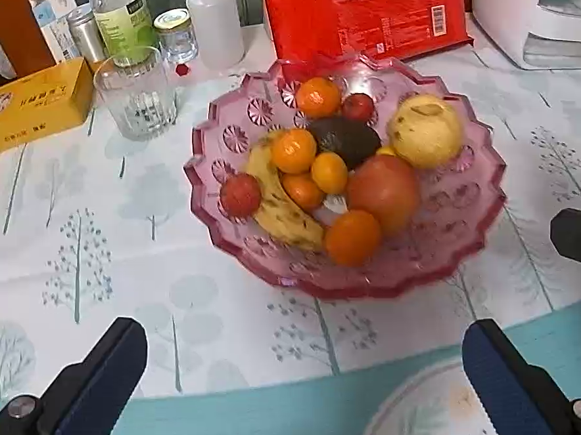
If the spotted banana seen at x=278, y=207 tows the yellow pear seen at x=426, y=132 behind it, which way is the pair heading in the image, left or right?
Left

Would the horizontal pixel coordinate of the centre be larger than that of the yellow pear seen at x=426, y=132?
No

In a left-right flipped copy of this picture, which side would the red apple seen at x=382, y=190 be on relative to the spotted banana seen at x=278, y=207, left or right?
Left

